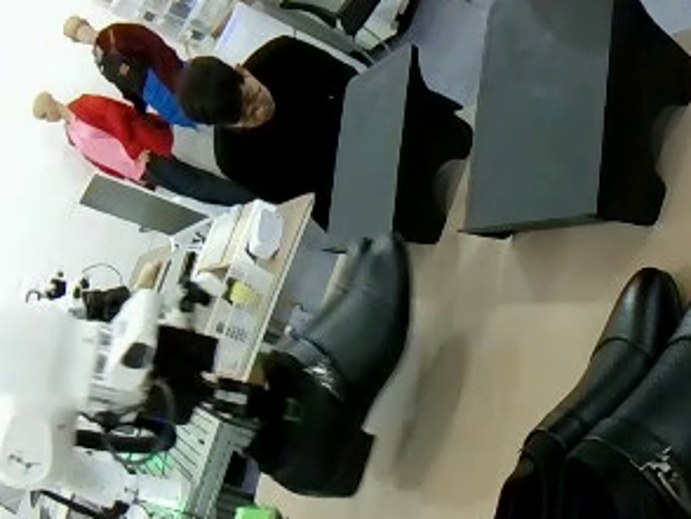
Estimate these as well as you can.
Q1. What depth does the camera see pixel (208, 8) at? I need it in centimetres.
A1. 535.8

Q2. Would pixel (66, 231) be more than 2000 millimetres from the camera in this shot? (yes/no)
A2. yes

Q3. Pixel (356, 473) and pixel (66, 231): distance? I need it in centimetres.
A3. 462.4

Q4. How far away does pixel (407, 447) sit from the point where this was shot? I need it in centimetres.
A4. 88.2

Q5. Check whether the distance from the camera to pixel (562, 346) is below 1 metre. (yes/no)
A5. yes

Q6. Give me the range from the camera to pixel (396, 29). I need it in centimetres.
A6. 475.9

